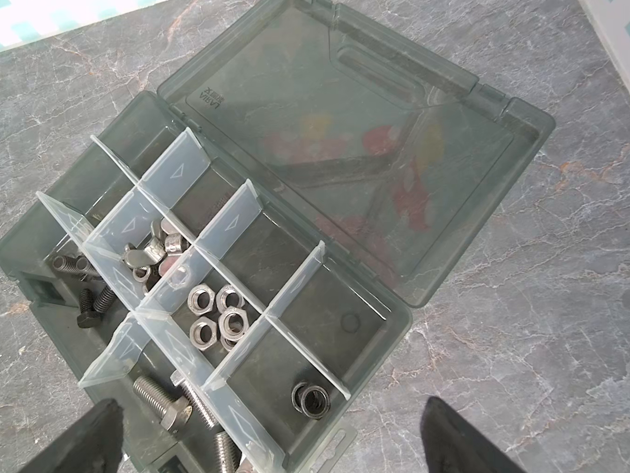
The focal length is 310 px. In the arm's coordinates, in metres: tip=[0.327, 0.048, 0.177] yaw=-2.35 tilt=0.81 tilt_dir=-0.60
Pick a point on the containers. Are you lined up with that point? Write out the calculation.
Containers: at (315, 309)
Going straight down, the gripper lands at: (305, 381)
Error right in the picture ≈ 0.010 m
Error up in the picture ≈ 0.052 m
Picture right, in the arm's axes = (cos(yaw), sin(yaw)) = (cos(-2.35), sin(-2.35)) = (-0.703, -0.711)
Picture up, in the arm's axes = (-sin(yaw), cos(yaw)) = (0.711, -0.703)
Move = error right · picture right + error up · picture up = 0.010 · (-0.703, -0.711) + 0.052 · (0.711, -0.703) = (0.030, -0.044) m
Goal = tip + move = (0.327, 0.048) + (0.030, -0.044) = (0.357, 0.004) m
Length of the move = √(0.030² + (-0.044)²) = 0.053 m
Lined up (within 0.02 m)? 0.053 ≥ 0.02, so no
